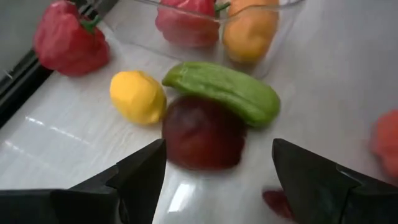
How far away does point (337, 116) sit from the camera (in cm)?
21.6

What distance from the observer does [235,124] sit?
0.554 ft

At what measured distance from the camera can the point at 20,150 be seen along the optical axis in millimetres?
225

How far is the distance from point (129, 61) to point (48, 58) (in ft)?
0.287

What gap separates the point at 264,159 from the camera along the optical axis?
0.664 ft

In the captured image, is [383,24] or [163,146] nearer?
[163,146]

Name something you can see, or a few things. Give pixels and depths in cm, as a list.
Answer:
- dark red fruit (203, 132): 15.3 cm
- cucumber (227, 90): 19.4 cm

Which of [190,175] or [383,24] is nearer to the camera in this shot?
[190,175]

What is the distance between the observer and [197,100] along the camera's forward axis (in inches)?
6.57

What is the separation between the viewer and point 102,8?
306 millimetres

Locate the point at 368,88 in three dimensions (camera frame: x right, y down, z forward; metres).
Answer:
(0.192, -0.030, 0.228)

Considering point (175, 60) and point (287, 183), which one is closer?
point (287, 183)

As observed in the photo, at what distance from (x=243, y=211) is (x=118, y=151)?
140 mm

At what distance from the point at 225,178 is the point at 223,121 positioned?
6.9 centimetres

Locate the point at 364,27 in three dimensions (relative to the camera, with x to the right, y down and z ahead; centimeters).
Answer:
(21.8, -11.6, 26.6)

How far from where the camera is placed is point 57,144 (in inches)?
8.87

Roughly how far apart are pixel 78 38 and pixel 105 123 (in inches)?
3.87

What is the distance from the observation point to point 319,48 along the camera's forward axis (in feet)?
0.840
